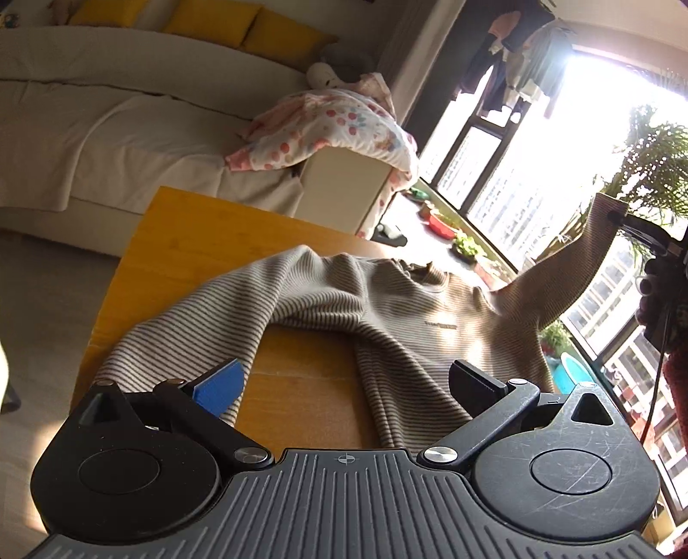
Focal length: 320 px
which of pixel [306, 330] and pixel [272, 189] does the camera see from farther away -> pixel [272, 189]
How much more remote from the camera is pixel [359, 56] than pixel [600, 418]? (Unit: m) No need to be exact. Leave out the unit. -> 1.06
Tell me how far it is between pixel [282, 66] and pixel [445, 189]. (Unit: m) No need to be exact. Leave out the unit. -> 2.67
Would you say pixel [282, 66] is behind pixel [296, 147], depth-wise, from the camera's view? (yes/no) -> Yes
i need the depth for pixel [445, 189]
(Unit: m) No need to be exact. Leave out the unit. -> 3.40
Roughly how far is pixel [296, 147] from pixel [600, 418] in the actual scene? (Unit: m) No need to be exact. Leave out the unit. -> 0.78
